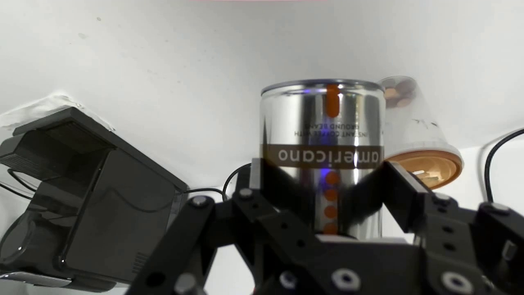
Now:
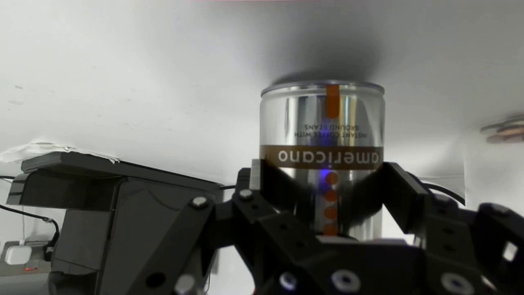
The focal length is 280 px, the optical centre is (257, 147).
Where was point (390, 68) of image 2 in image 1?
[317, 26]
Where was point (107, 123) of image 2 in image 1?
[134, 69]
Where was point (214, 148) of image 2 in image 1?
[201, 112]
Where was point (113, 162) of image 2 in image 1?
[108, 130]
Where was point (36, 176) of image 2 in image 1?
[31, 136]
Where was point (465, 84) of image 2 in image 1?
[354, 44]
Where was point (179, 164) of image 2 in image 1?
[164, 140]
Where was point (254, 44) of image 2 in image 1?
out of view
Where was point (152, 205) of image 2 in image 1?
[130, 179]
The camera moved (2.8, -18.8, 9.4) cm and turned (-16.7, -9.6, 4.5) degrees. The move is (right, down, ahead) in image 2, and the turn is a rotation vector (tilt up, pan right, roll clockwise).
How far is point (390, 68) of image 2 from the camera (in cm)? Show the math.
Match in image 1: (317, 26)
Lens distortion: small
Without the rotation = (317, 26) rotated by (16.7, 9.6, -4.5) degrees = (371, -108)
Parallax in y = -108 - 68 = -176 px
Pixels from centre = -108 - 147 = -255 px
Depth = (focal length × move down - pixels from centre × move ahead) / parallax = (280 × (-18.8) - (-255) × 9.4) / (-176) = (-5264 - (-2397)) / (-176) = -2867 / (-176) = 16.3 cm
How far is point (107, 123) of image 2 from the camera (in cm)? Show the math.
Match in image 1: (134, 69)
Lens distortion: small
Without the rotation = (134, 69) rotated by (16.7, 9.6, -4.5) degrees = (166, -12)
Parallax in y = -12 - 123 = -135 px
Pixels from centre = -12 - 147 = -159 px
Depth = (focal length × move down - pixels from centre × move ahead) / parallax = (280 × (-18.8) - (-159) × 9.4) / (-135) = (-5264 - (-1494.6)) / (-135) = -3769.4 / (-135) = 27.9 cm
